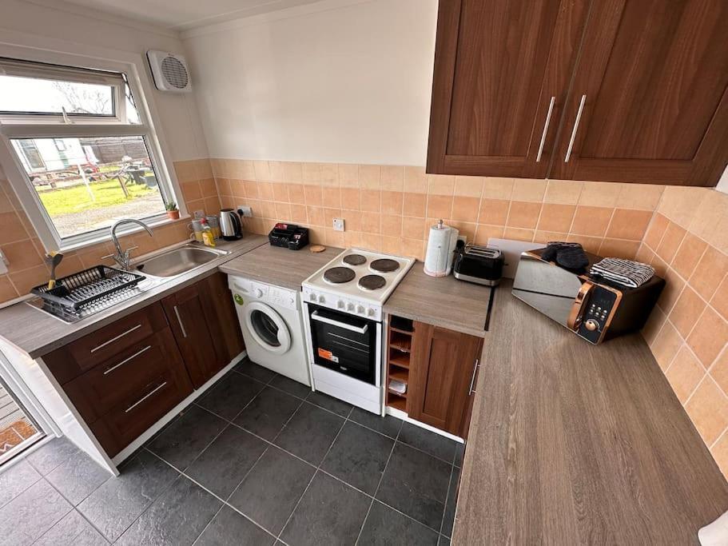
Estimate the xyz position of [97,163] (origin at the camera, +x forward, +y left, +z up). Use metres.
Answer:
(1.84, 1.69, 0.69)

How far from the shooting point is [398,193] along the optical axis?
1793 millimetres

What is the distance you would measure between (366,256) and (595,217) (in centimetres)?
127

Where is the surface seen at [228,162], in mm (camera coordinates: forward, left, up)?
(2314, 1074, 877)

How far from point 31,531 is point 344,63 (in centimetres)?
282

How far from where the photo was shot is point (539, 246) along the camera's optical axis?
1.55 m

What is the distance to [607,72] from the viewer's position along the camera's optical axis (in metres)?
0.91

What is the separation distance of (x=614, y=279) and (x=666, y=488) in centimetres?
67

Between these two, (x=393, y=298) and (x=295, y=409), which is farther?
(x=295, y=409)

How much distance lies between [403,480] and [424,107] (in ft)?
6.54

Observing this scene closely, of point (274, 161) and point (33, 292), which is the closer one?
point (33, 292)

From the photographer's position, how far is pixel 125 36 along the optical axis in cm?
177

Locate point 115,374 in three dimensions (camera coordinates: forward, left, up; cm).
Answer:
(150, 128, -52)

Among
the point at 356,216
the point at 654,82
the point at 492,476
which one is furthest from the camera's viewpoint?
the point at 356,216

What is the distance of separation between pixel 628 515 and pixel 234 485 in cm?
166

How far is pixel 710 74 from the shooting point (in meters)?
0.83

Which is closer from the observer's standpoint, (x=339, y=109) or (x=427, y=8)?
(x=427, y=8)

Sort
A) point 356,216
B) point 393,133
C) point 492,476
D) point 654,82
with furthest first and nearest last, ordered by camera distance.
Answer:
point 356,216 > point 393,133 > point 654,82 > point 492,476

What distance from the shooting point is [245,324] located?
83.4 inches

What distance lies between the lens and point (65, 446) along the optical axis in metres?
1.75

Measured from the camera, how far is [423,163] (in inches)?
65.4

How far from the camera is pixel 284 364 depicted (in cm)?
211

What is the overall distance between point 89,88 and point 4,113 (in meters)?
0.47
